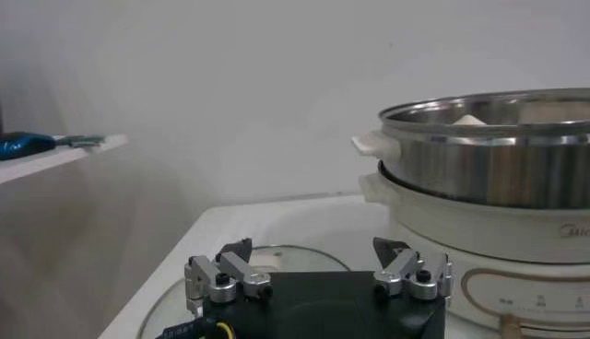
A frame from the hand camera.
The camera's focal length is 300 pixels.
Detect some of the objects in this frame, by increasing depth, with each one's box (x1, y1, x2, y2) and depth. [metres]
stainless steel steamer pot: [353, 88, 590, 209], 0.241 m
white electric cooker: [360, 173, 590, 338], 0.278 m
white shelf: [0, 134, 127, 184], 0.406 m
white food item: [453, 114, 486, 125], 0.425 m

